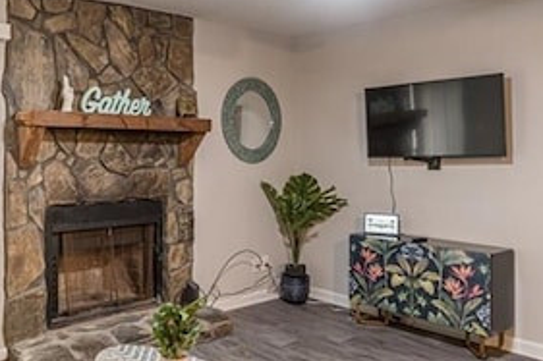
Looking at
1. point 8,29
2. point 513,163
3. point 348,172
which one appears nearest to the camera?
point 8,29

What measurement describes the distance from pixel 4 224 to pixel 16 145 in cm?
52

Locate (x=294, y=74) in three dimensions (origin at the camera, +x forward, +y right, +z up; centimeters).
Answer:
(533, 18, 102)

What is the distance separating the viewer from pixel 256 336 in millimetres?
4042

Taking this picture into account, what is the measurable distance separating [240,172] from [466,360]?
211 cm

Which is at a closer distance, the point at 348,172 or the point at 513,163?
the point at 513,163

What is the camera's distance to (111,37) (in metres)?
3.76

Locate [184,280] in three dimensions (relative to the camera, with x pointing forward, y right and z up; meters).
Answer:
(4.37, -0.72, -0.81)

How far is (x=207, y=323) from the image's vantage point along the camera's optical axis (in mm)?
3924

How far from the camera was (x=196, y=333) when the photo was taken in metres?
2.14

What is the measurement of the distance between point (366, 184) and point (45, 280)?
2.76 metres

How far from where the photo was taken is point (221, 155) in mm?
4680

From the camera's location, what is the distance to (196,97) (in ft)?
14.5

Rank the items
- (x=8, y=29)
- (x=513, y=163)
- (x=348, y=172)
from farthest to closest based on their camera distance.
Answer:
(x=348, y=172)
(x=513, y=163)
(x=8, y=29)

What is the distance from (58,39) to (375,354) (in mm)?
2981

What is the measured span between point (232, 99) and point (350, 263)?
1643mm

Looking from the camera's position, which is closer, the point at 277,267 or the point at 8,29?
the point at 8,29

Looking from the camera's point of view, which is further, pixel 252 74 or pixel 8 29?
pixel 252 74

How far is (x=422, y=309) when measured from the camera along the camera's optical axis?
4.12 m

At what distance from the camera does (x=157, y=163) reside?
13.6ft

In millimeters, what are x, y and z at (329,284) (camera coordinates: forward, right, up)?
(5095, 453, -912)

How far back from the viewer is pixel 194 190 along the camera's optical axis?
444cm

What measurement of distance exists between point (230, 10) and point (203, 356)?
99.8 inches
